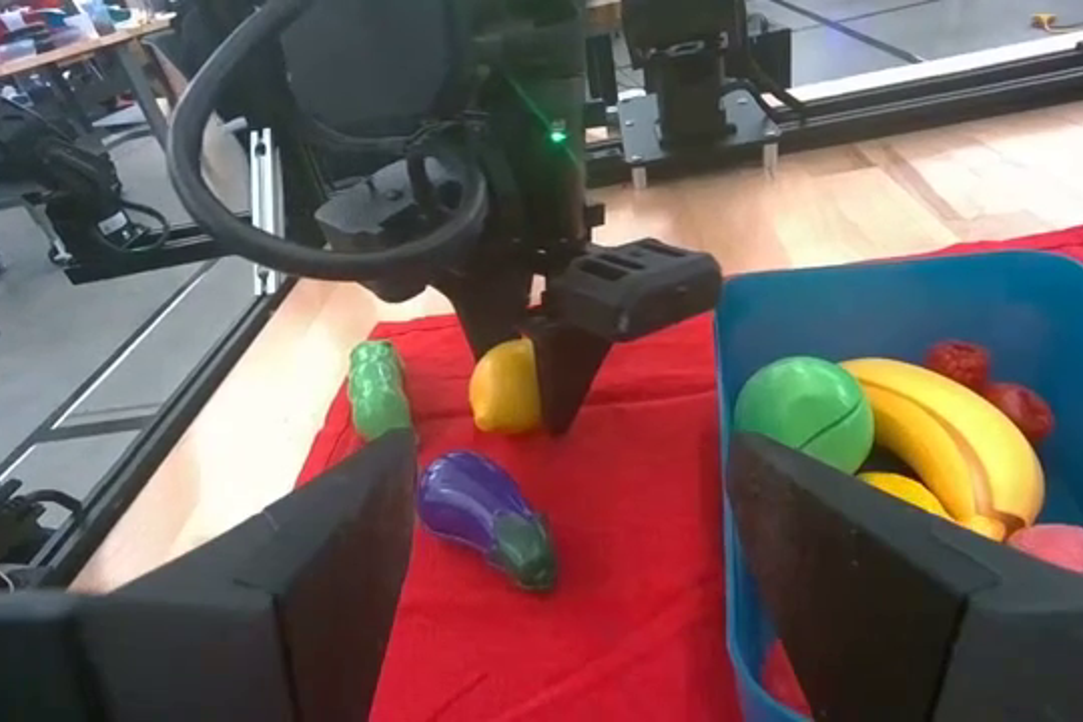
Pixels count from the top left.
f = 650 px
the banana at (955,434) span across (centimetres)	3
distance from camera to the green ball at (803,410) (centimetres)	23
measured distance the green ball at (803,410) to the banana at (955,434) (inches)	2
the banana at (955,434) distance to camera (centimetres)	22
